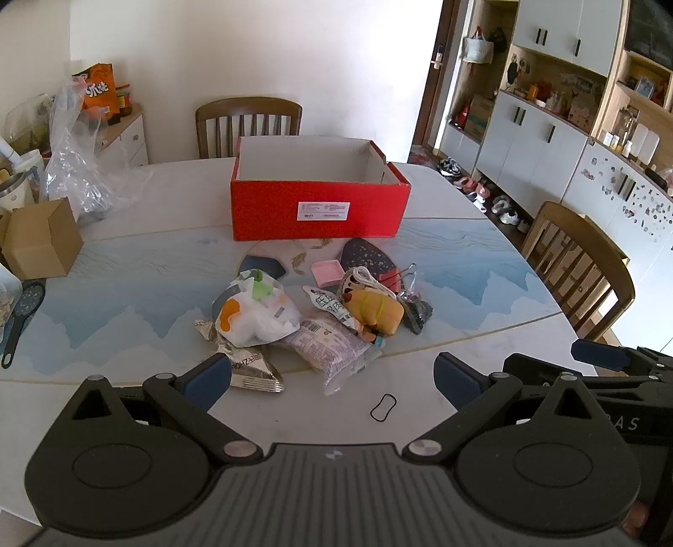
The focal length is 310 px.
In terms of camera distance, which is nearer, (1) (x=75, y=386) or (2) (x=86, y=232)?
(1) (x=75, y=386)

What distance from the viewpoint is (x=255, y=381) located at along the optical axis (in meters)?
0.309

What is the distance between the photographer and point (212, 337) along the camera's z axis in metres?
0.337

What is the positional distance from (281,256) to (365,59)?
1155 mm

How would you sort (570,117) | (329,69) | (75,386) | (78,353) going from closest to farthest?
(75,386) → (78,353) → (329,69) → (570,117)

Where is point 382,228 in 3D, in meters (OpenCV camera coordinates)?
(0.086, -0.087, 0.537)

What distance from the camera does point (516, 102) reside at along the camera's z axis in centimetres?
191.7

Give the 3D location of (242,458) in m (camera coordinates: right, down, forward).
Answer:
(-0.019, 0.037, 0.056)

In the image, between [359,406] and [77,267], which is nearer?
[359,406]

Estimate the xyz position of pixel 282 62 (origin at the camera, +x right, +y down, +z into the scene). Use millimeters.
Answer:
(-210, -905, 1076)

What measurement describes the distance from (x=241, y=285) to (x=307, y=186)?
0.195m

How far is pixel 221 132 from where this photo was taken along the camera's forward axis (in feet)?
3.954

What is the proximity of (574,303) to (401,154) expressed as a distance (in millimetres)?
1345

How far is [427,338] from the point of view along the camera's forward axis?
40.0cm

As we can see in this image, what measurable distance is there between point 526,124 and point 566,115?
14.54 inches

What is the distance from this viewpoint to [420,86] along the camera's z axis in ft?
4.148

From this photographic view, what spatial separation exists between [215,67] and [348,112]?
63.7 cm

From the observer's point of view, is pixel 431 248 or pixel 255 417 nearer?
pixel 255 417

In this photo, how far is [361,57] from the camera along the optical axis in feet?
3.694

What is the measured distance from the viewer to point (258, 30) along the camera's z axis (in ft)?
3.101

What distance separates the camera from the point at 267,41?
99.0 centimetres

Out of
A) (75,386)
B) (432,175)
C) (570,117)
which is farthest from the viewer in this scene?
(570,117)

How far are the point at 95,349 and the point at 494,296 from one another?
601 millimetres
